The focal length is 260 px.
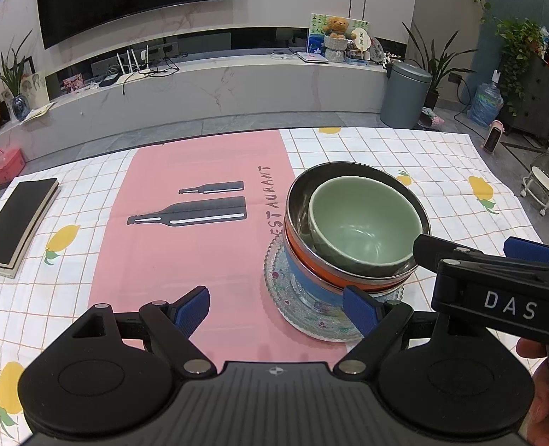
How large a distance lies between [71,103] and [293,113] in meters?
1.360

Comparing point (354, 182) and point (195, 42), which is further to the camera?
point (195, 42)

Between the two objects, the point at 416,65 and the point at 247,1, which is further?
the point at 416,65

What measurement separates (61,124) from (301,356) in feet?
5.854

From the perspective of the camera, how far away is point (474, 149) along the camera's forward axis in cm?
55.2

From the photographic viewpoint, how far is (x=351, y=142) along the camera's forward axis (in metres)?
0.505

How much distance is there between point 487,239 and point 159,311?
0.488 meters

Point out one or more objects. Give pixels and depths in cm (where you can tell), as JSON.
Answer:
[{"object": "blue bowl", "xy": [311, 286], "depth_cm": 20.9}, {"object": "orange-banded steel bowl", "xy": [359, 169], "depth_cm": 24.4}, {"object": "ribbed clear glass plate", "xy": [281, 295]}, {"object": "pale green ceramic bowl", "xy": [359, 217], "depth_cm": 24.5}]

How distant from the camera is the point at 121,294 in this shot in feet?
0.897

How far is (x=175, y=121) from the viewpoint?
1.377m

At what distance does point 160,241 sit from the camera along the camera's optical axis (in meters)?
0.329

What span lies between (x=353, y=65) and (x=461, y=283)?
166.2 cm

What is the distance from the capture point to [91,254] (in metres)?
0.307

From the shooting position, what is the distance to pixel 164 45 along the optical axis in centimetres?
121.0

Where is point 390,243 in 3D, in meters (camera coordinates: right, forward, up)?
(0.106, 0.226, -0.018)

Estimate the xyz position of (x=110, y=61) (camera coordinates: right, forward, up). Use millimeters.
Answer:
(-1014, 1164, 1003)

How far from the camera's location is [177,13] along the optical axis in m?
1.093

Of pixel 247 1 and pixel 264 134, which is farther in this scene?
pixel 247 1
